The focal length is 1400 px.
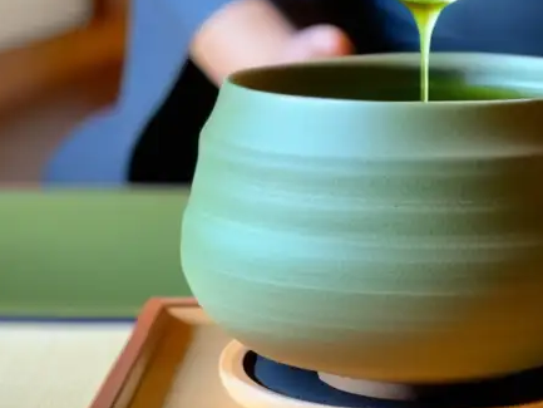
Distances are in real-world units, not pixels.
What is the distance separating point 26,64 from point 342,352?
10.4ft

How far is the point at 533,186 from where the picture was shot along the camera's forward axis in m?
0.49

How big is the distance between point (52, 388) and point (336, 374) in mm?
201

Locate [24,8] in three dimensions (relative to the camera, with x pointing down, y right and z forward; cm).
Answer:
(-50, -63, 367)

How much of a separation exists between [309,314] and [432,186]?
66mm

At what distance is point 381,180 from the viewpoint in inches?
19.2

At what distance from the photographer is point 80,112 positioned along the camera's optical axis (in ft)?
10.5

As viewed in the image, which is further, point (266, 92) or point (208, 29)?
point (208, 29)

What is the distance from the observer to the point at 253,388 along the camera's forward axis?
0.55 m

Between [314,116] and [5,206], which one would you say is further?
[5,206]

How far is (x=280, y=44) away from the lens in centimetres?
123

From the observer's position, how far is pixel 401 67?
0.64m

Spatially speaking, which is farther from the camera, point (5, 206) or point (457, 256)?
point (5, 206)

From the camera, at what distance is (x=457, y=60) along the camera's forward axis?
642 mm

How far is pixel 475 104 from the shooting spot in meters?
0.48

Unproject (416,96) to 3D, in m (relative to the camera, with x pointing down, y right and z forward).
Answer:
(-0.05, 0.07, 0.65)

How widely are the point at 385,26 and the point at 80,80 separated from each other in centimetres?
248

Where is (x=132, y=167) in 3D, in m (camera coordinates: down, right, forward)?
(-0.04, -0.14, 1.40)

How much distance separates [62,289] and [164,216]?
19cm

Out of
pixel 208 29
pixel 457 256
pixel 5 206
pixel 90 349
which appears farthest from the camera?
pixel 208 29

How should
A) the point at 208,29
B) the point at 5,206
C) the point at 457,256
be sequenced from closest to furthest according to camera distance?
the point at 457,256
the point at 5,206
the point at 208,29

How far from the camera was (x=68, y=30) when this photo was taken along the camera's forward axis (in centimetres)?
402

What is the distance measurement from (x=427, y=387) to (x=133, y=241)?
0.49m
